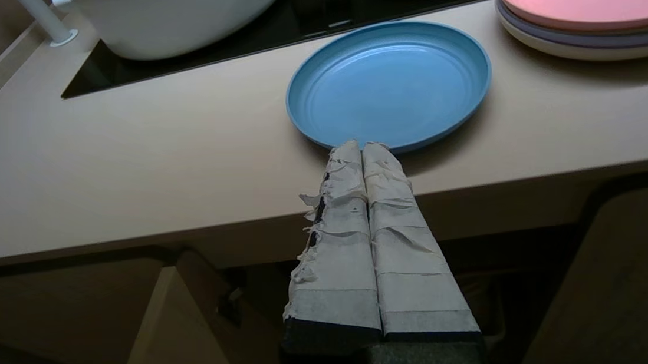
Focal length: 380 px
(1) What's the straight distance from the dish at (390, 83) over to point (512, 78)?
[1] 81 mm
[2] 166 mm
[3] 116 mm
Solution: 3
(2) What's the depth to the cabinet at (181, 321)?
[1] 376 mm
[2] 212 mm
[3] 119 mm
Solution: 1
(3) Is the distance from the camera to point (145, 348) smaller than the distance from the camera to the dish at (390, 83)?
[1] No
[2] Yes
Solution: 2
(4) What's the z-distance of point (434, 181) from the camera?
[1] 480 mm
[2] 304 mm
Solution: 2
